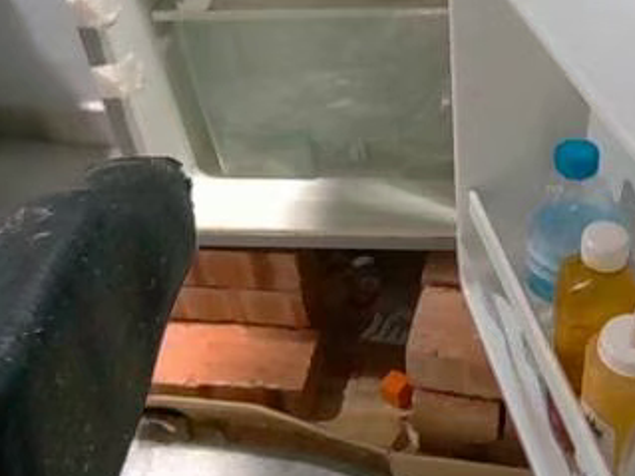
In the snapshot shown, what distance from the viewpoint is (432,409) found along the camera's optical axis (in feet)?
2.733

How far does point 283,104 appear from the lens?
85.6 centimetres

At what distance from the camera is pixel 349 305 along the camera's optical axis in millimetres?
1030

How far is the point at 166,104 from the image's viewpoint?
85.9cm

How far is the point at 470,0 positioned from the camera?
0.527 meters

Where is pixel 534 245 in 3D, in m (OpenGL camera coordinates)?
(0.149, -0.006, -0.548)

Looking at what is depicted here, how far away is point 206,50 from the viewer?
32.36 inches

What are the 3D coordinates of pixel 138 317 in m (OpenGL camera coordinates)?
(-0.018, -0.008, -0.086)

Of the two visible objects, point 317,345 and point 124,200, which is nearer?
point 124,200

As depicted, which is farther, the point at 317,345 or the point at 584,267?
the point at 317,345

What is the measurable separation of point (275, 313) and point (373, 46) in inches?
13.70

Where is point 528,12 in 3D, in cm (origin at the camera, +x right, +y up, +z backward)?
(11.4, 12.2, -42.2)

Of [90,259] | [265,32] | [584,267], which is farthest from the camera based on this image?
[265,32]

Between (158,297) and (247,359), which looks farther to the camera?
(247,359)

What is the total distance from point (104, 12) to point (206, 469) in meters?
0.505

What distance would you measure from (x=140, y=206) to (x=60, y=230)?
0.013 meters

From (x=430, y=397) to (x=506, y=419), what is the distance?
7.8cm

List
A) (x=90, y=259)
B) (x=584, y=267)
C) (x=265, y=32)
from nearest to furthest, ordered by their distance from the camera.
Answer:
(x=90, y=259)
(x=584, y=267)
(x=265, y=32)

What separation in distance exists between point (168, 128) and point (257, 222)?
0.450 feet

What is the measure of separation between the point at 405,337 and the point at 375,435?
0.134 m

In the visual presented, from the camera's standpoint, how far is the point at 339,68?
0.814 metres

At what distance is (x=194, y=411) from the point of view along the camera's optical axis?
93.9 centimetres

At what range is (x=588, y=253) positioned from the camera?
0.494 meters
